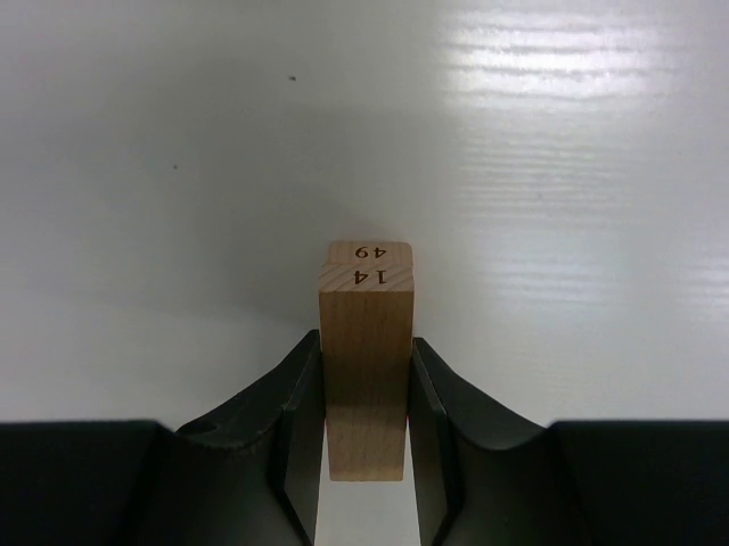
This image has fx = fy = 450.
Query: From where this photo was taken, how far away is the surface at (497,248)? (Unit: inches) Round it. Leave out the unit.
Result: 5
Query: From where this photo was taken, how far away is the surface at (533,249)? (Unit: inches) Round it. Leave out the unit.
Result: 5
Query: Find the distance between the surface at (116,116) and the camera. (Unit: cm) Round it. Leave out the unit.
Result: 12
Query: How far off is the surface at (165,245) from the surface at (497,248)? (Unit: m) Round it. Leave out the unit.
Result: 0.10
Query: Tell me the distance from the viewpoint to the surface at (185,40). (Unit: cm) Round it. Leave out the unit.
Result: 11
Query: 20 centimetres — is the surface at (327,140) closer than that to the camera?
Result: Yep.
